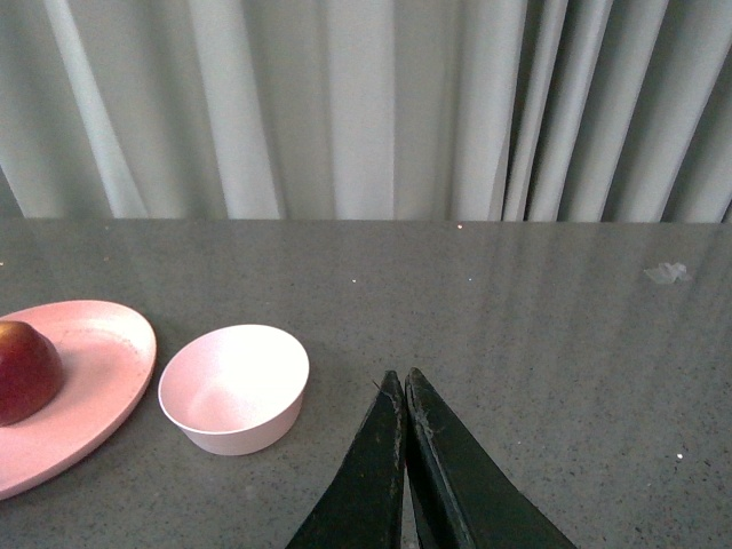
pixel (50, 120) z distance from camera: 680 mm.
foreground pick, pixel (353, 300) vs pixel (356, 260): Pixel (353, 300).
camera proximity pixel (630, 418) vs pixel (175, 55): Pixel (630, 418).
